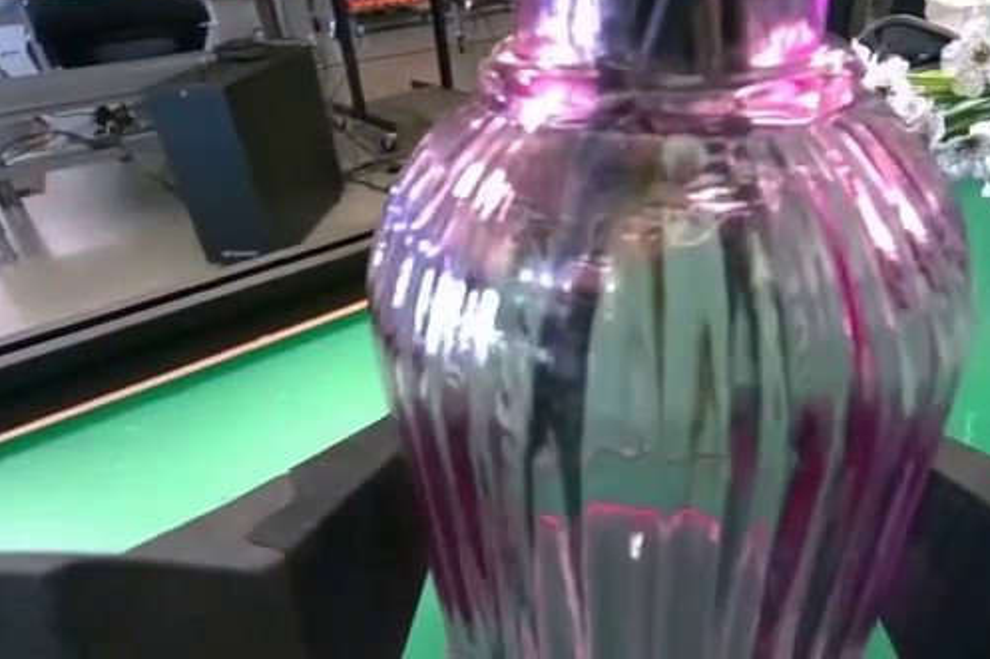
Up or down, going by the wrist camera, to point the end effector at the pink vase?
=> Up from the camera's view.
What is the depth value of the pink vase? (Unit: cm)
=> Maybe 5.5 cm.
